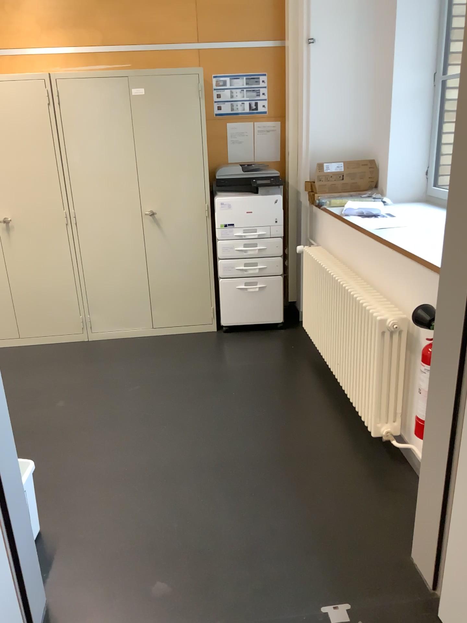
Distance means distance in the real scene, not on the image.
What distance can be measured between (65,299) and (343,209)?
2.12m

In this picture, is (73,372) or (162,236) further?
(162,236)

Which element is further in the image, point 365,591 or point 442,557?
point 365,591

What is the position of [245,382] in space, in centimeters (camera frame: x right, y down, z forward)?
(8, 49, 325)

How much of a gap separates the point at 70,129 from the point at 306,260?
182 centimetres

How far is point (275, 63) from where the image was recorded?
3.98 metres

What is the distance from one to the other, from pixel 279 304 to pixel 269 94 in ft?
5.34

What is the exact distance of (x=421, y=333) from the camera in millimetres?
2014

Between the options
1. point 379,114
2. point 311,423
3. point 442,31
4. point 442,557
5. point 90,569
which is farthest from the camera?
point 379,114

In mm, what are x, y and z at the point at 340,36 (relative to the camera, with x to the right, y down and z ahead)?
(752, -1866, 3604)

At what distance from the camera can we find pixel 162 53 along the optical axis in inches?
152

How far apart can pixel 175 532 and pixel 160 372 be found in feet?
4.85

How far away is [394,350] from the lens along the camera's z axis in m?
2.26

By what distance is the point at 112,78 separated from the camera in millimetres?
3424

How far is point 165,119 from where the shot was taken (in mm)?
3555

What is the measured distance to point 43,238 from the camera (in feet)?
12.2

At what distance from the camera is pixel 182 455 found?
8.31 feet

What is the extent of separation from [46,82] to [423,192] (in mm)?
2657

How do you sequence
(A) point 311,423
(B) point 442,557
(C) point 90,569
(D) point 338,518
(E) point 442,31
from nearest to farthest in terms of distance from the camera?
(B) point 442,557
(C) point 90,569
(D) point 338,518
(A) point 311,423
(E) point 442,31

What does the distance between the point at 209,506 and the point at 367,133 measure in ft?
9.49

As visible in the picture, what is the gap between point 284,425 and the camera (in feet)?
9.01

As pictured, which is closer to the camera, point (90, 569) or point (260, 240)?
point (90, 569)

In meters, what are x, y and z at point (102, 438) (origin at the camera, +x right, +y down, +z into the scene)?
(-0.68, 0.69, 2.69)
